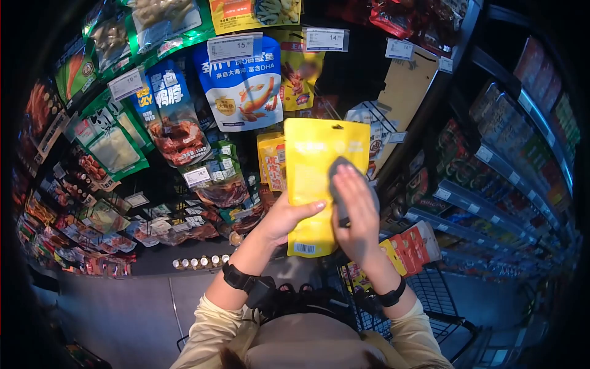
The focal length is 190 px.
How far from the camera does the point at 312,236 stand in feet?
1.06

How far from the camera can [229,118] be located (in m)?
0.41

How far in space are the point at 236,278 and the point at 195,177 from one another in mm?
272

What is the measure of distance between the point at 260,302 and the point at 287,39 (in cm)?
55.9

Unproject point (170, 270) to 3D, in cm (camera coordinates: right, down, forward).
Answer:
(-109.5, 70.9, 119.3)

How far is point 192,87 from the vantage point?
1.245 ft

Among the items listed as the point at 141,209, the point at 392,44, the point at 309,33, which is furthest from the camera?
the point at 141,209

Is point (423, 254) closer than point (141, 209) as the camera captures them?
Yes

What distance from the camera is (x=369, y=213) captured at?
0.27m

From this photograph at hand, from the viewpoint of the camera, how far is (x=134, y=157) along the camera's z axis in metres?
0.35

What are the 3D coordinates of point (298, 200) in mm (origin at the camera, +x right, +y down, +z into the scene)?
(-4, 23, 306)

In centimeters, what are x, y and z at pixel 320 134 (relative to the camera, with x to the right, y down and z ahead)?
(2.9, -7.5, 27.1)

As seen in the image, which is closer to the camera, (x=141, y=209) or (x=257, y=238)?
(x=257, y=238)

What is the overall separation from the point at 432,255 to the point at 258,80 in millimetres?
823

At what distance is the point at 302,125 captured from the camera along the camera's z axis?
0.866ft

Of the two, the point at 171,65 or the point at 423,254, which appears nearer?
the point at 171,65

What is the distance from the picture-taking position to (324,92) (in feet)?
2.07

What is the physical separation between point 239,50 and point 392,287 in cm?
47.0

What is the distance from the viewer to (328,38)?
231 mm

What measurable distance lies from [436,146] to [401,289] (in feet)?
2.08

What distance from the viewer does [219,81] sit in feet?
1.05

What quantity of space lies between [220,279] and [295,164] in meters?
0.24

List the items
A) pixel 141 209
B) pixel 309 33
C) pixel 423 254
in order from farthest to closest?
pixel 141 209
pixel 423 254
pixel 309 33
